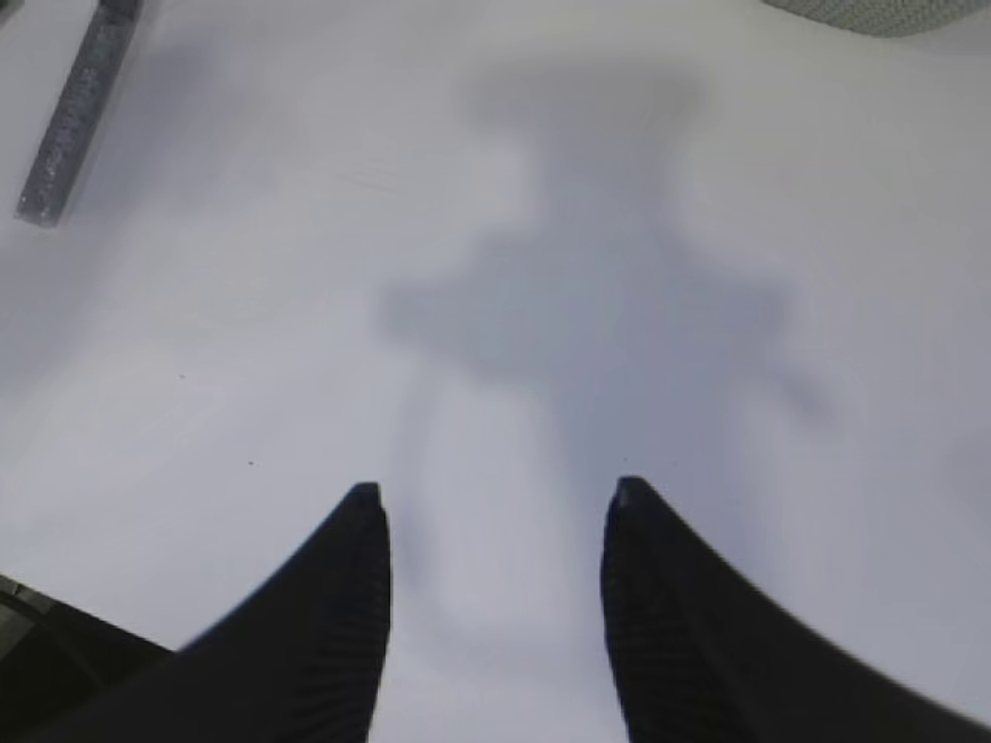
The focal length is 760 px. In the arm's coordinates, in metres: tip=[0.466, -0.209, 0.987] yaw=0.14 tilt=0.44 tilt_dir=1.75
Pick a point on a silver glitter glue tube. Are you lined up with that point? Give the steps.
Silver glitter glue tube: pixel (98, 62)
Going straight down, the gripper lands at: (491, 407)
Error right in the image ≈ -0.172 m
Error up in the image ≈ 0.150 m
Image right, in the arm's axes = (cos(yaw), sin(yaw)) = (cos(0.14), sin(0.14)) = (0.990, 0.140)
Image up, in the arm's axes = (-sin(yaw), cos(yaw)) = (-0.140, 0.990)
Move = error right · image right + error up · image up = -0.172 · (0.990, 0.140) + 0.150 · (-0.140, 0.990) = (-0.191, 0.124) m
Target = tip + move = (0.466, -0.209) + (-0.191, 0.124) = (0.275, -0.085) m
Length of the move = √((-0.191)² + 0.124²) = 0.228 m
Lined up (within 0.02 m)? 0.228 ≥ 0.02, so no
